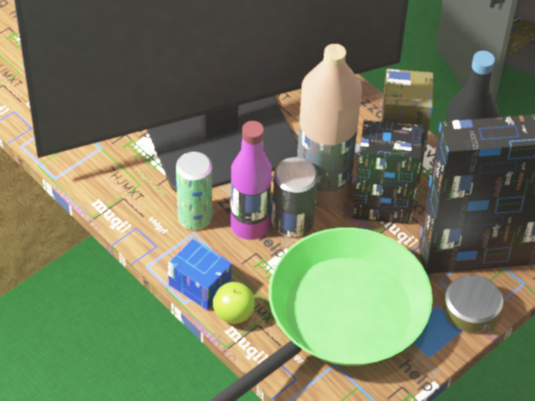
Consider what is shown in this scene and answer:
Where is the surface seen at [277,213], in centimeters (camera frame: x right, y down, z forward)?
(1.5, 2.0, 235.8)

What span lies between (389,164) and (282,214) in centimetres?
18.2

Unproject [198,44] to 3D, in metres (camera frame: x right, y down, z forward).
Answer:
(-0.102, -0.231, 2.294)

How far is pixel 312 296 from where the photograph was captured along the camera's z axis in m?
2.320

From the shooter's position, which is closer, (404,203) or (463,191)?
(463,191)

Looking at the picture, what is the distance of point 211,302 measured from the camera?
230.3 centimetres

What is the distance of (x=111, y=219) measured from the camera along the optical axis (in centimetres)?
240.2

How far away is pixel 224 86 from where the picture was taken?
2.390 m

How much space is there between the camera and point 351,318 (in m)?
2.298

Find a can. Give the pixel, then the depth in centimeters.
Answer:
(194,190), 231.0 centimeters

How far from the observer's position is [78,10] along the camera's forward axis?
214.9 cm

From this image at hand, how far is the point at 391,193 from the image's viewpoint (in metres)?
2.352

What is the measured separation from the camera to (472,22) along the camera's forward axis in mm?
3671

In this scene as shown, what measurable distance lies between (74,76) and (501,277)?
2.328 ft

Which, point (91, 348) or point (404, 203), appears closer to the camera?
point (404, 203)

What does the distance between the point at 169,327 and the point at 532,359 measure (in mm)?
795

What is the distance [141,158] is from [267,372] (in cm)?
47.3

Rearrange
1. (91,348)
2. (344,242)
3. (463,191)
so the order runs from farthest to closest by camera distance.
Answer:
(91,348)
(344,242)
(463,191)
